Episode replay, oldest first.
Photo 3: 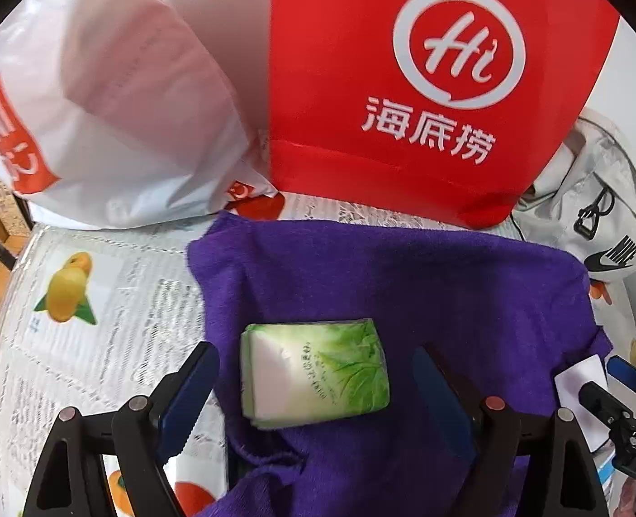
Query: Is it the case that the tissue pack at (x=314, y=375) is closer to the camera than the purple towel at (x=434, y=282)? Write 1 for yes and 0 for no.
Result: 1
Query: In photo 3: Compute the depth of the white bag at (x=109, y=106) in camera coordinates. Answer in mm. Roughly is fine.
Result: 92 millimetres
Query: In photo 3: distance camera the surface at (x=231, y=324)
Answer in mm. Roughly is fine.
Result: 137 millimetres
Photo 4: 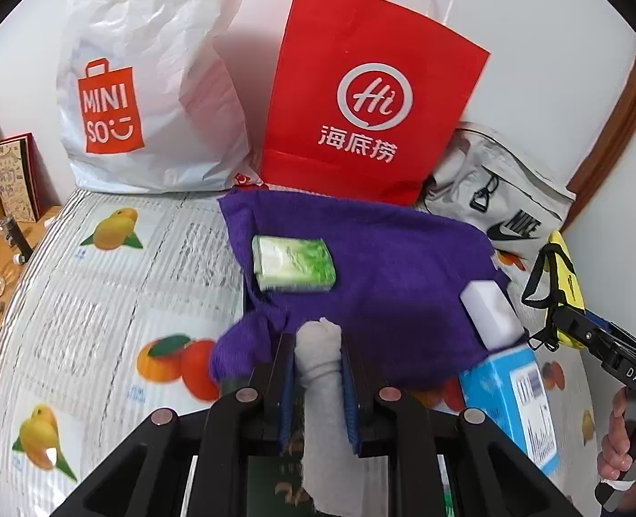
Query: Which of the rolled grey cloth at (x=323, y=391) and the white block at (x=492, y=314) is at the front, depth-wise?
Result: The rolled grey cloth
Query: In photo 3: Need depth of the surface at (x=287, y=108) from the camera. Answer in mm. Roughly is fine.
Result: 171 millimetres
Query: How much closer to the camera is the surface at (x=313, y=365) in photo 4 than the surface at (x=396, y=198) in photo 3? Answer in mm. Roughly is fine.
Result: 121 millimetres
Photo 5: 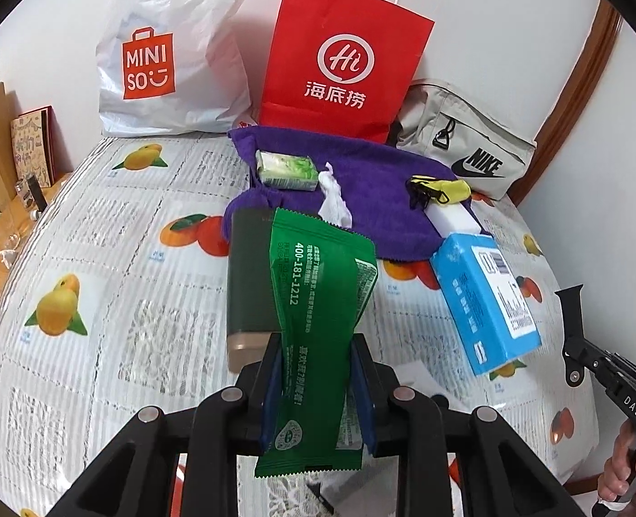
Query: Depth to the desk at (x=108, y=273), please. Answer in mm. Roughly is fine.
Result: 210 millimetres
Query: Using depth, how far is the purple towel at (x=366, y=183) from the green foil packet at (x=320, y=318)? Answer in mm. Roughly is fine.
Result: 324 millimetres
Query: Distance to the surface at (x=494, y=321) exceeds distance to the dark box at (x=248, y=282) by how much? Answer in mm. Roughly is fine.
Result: 48 millimetres
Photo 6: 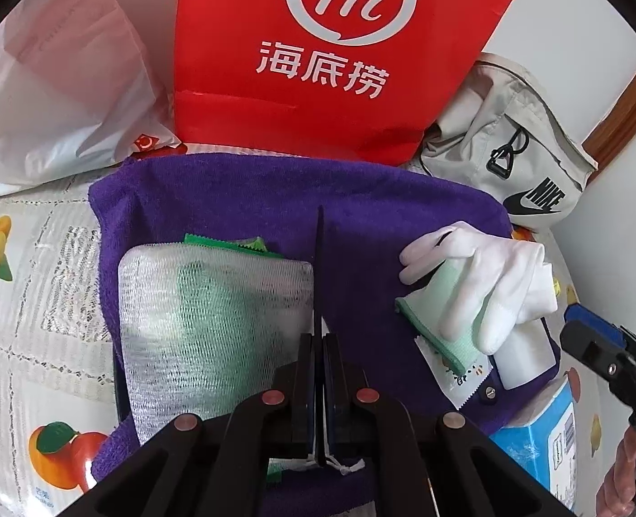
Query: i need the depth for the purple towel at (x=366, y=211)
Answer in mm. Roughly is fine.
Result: 226 millimetres
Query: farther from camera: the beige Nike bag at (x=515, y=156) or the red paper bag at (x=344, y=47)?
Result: The beige Nike bag
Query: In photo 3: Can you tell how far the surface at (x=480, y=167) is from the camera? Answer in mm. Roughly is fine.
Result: 179 millimetres
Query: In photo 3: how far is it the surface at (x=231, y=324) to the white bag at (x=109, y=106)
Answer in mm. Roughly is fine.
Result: 132 millimetres
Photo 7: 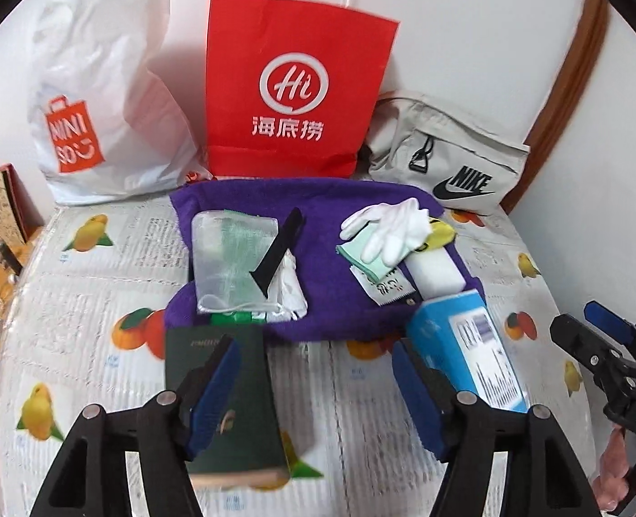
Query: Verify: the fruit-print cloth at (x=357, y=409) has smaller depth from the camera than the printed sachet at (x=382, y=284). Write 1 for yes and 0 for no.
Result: 1
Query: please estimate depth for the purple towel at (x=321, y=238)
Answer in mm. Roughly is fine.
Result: 351 millimetres
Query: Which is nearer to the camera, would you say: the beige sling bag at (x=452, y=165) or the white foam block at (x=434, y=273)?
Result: The white foam block
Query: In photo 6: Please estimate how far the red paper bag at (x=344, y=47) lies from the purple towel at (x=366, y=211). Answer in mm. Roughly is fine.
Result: 132 millimetres
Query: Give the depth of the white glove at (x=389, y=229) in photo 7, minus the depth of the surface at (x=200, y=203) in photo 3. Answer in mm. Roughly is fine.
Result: 114 millimetres
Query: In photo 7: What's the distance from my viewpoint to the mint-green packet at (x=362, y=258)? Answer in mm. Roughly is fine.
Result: 316 millimetres
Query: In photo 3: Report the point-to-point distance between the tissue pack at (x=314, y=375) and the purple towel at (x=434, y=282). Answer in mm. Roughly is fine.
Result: 121 millimetres
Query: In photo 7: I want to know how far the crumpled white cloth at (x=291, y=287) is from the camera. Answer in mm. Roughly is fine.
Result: 271 millimetres
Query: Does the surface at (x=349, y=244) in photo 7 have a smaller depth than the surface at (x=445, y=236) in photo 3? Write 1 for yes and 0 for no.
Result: 0
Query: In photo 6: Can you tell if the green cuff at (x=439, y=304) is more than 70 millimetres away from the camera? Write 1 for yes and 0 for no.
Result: 1
